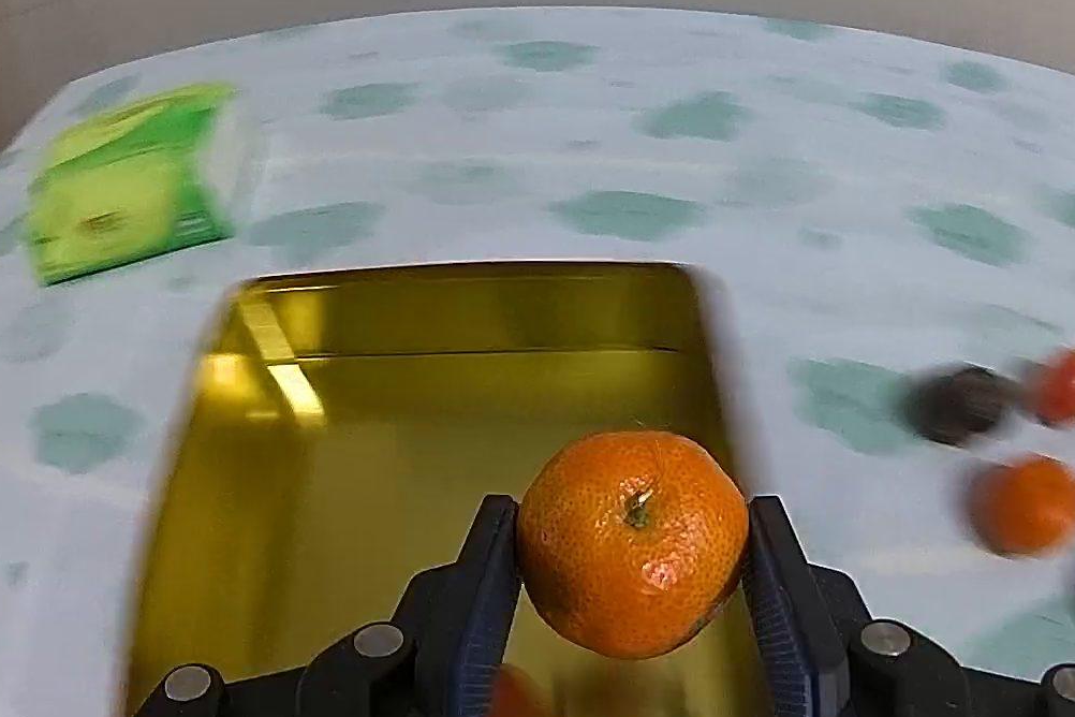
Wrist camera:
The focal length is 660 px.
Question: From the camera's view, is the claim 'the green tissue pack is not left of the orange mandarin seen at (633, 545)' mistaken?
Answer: yes

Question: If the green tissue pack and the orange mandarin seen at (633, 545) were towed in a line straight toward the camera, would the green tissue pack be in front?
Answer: no

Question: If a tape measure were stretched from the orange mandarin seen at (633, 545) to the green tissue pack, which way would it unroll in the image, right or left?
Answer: left

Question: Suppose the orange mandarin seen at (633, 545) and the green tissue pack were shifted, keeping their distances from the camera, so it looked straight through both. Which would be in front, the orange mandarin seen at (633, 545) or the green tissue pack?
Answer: the orange mandarin

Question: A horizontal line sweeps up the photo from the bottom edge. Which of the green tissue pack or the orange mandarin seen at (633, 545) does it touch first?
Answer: the orange mandarin

